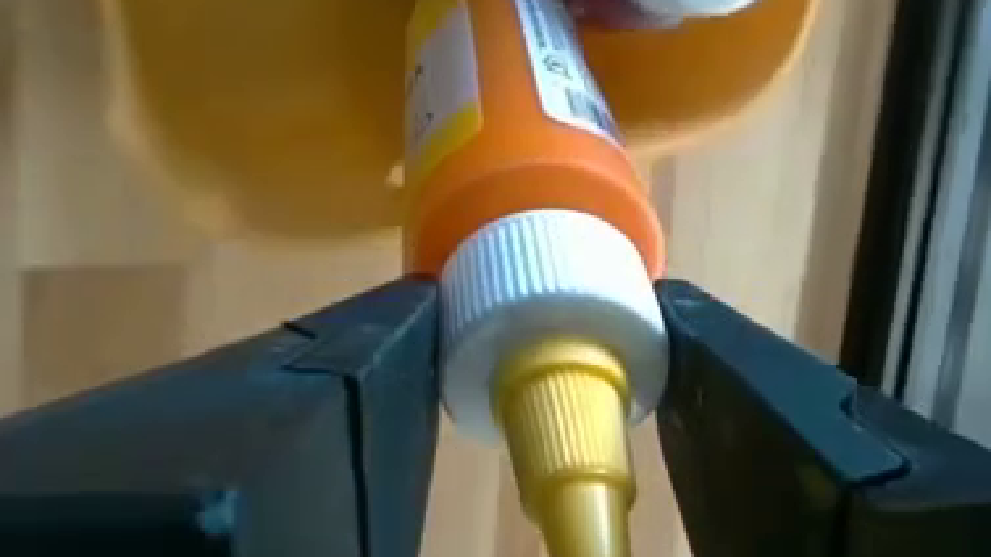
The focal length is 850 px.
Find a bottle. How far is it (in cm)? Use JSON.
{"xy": [529, 216], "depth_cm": 9.8}
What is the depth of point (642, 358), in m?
0.092
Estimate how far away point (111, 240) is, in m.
0.207
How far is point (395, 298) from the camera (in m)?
0.093
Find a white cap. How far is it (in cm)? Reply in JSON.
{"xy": [542, 274], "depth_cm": 9.1}
